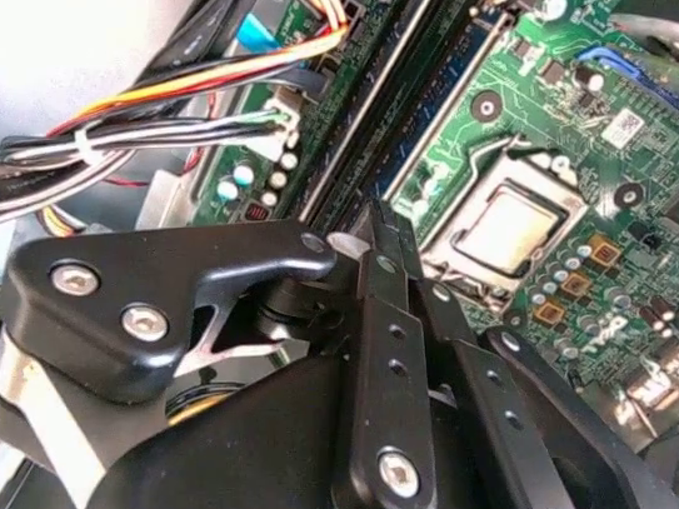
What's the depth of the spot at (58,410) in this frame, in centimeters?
6.9 centimeters
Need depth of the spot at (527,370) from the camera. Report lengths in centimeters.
11.1 centimeters
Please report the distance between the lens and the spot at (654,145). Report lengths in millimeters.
194 millimeters
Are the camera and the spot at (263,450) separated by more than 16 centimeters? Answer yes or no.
no
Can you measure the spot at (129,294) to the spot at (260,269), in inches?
1.2 inches
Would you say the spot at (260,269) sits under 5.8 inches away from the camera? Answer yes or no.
yes
